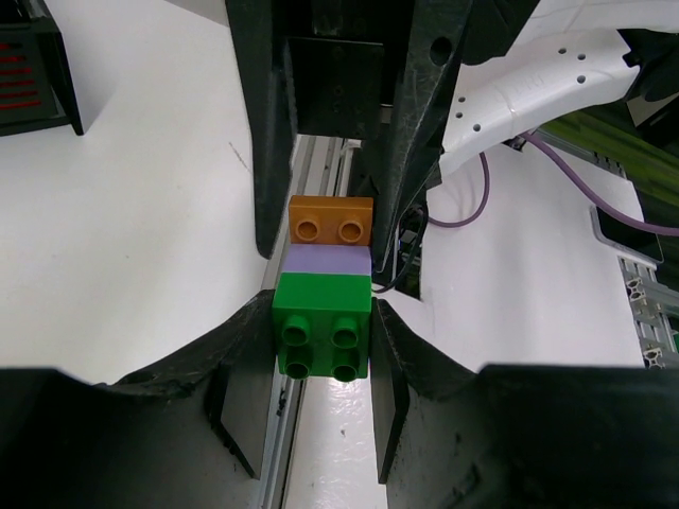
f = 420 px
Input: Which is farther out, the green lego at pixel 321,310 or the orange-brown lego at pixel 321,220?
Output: The orange-brown lego is deeper.
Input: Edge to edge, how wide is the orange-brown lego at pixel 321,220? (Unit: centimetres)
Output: Roughly 1.8 centimetres.
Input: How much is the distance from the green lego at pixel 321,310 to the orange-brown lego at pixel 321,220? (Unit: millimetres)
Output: 41 millimetres
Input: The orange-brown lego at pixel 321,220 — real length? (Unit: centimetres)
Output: Around 3.1 centimetres, longest side.
